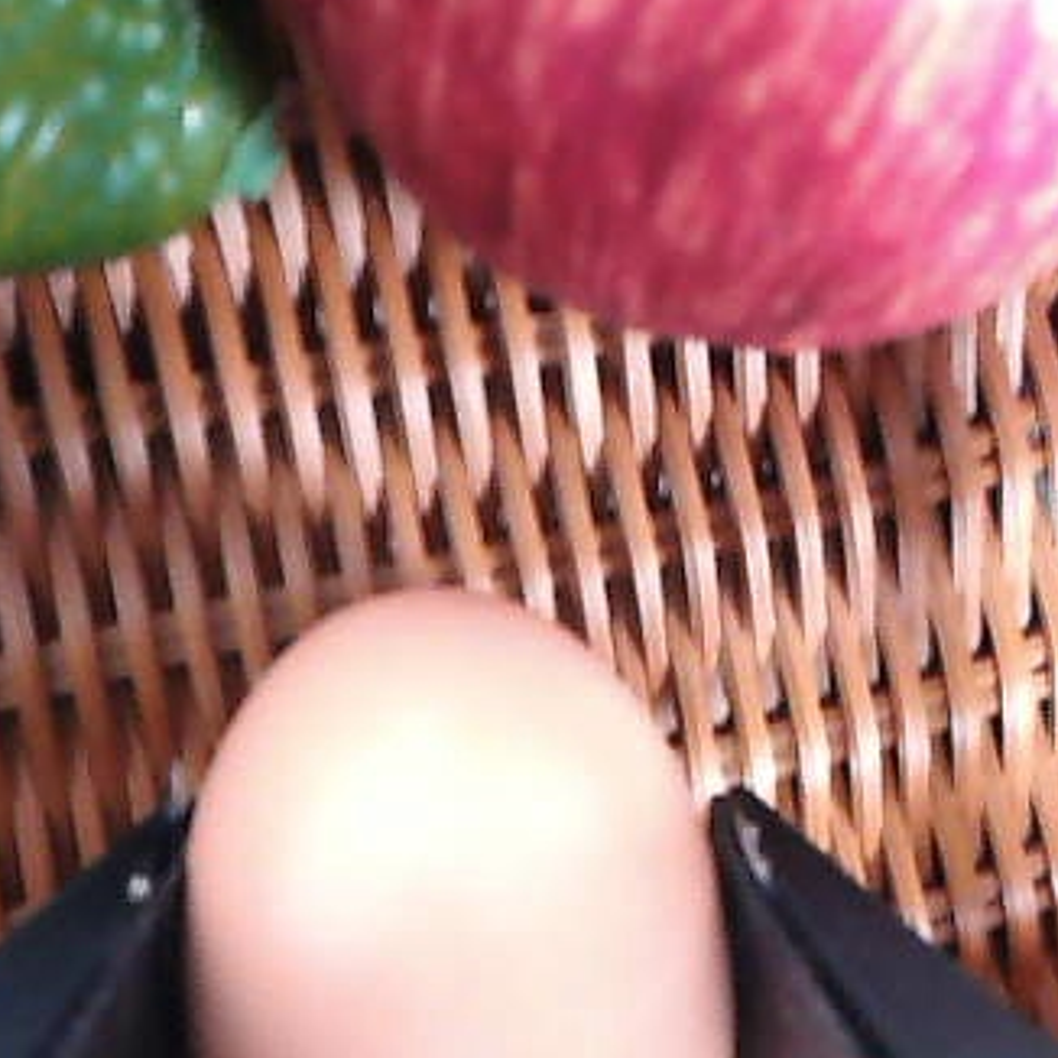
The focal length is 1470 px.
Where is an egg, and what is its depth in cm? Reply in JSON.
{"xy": [462, 984], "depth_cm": 10.1}
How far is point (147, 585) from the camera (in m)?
0.138
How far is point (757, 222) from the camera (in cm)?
8.1
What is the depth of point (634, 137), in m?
0.078
